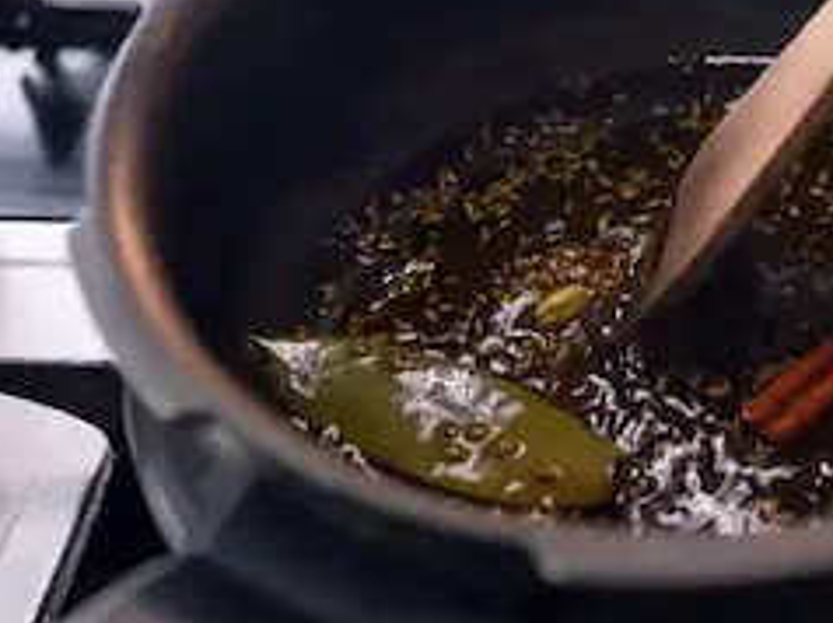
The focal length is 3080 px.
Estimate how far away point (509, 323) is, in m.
0.590
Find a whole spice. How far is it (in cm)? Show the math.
Location: (446, 421)
Edge pixels: (257, 344), (610, 484)
Apparent span = √((610 − 257)² + (484 − 344)²) = 380 px
Physical span ≈ 6.8 cm
Distance = focal length × physical span / apparent span = 3080 × 6.8 / 380 = 55.1 cm
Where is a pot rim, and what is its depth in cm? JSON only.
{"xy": [624, 554], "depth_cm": 44.4}
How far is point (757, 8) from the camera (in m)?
0.648
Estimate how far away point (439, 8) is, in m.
0.628
